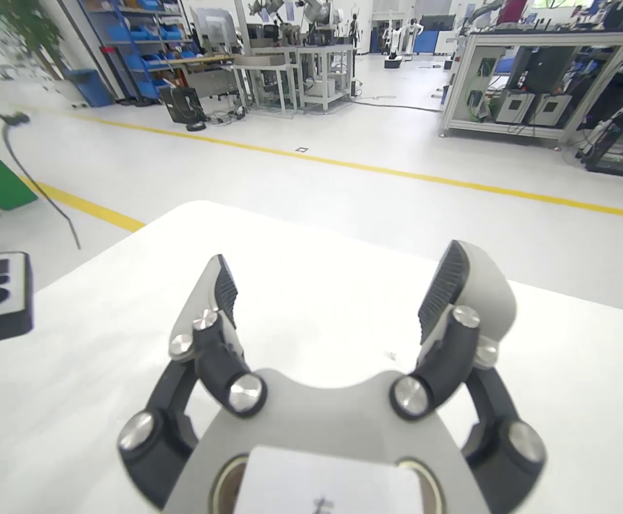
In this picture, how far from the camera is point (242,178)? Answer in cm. 201.2 centimeters.
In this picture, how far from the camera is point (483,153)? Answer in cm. 224.7 centimeters.
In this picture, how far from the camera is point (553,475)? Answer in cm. 18.9 centimeters.
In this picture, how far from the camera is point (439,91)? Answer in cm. 443.4 centimeters.
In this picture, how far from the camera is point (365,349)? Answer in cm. 26.9 centimeters.
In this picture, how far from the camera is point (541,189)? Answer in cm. 172.1 centimeters.
